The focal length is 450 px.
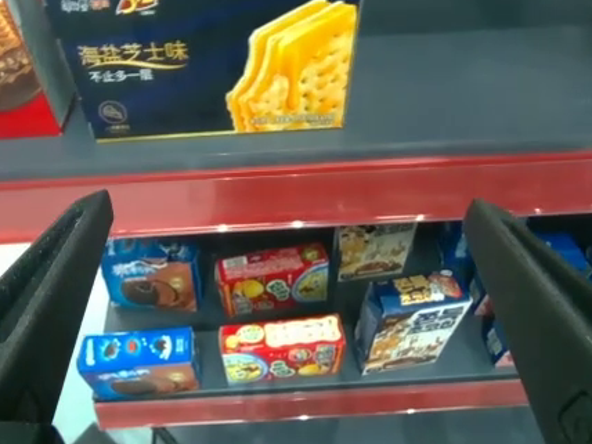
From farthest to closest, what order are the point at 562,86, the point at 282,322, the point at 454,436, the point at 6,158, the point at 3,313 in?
the point at 454,436 > the point at 282,322 > the point at 562,86 > the point at 6,158 > the point at 3,313

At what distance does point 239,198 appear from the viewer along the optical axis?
0.925 ft

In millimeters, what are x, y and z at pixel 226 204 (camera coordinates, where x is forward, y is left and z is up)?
(283, 44, 11)

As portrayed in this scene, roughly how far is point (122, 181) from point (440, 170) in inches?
7.59

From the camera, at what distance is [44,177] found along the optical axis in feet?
0.88

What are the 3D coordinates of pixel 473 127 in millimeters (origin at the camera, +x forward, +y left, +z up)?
(311, -113, 60)

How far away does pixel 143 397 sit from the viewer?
0.59m

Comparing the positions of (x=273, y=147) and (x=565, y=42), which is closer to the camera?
(x=273, y=147)

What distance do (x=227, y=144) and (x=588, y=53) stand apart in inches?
11.51

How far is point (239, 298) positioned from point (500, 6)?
0.45 metres

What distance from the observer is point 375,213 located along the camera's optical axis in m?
0.30

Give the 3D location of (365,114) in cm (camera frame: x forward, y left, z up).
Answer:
(31.4, -4.5, 7.1)

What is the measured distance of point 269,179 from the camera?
0.28 metres

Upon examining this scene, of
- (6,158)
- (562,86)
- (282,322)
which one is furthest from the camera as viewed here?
(282,322)

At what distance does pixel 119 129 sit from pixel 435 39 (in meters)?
0.26

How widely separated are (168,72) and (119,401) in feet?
1.60

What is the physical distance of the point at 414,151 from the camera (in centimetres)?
29.6

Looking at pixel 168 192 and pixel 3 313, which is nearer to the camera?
pixel 3 313

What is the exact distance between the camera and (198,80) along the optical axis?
258 mm

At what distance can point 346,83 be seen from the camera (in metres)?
0.28

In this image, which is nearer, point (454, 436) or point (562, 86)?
point (562, 86)

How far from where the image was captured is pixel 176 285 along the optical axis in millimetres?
628

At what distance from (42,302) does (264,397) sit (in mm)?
564
